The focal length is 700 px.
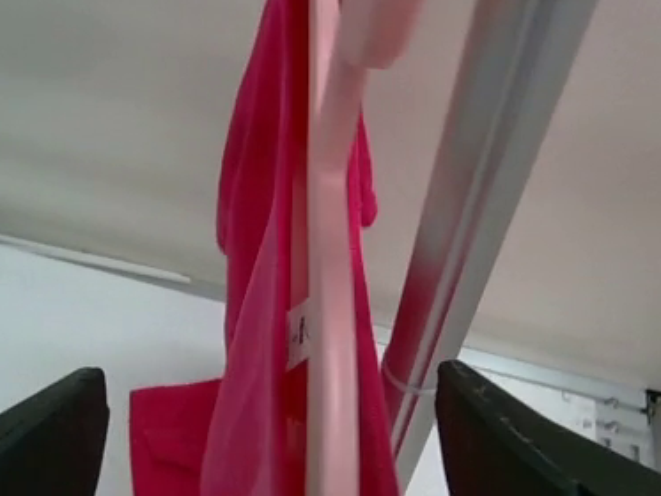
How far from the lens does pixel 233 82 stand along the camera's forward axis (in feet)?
1.976

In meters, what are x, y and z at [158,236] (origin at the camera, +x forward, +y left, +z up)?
(0.773, 0.191, 0.012)

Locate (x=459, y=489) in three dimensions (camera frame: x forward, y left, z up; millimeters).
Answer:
(131, -24, -46)

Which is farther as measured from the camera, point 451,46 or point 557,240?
point 557,240

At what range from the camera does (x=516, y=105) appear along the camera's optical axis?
127mm

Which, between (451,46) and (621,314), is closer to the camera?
(451,46)

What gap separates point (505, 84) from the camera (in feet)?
0.407

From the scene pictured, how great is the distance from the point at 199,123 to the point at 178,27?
95 millimetres

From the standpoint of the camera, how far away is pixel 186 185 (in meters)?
0.706

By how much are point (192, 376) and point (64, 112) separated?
11.37 inches

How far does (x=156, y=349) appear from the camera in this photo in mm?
724

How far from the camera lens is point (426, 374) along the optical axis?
7.82 inches

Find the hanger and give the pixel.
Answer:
(332, 392)

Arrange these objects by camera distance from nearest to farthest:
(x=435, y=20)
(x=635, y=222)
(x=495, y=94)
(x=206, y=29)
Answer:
(x=495, y=94) → (x=435, y=20) → (x=206, y=29) → (x=635, y=222)

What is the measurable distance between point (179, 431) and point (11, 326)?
8.83 inches

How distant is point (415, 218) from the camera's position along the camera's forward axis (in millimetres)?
671

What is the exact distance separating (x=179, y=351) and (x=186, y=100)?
261 millimetres

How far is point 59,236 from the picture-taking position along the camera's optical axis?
81.1 centimetres
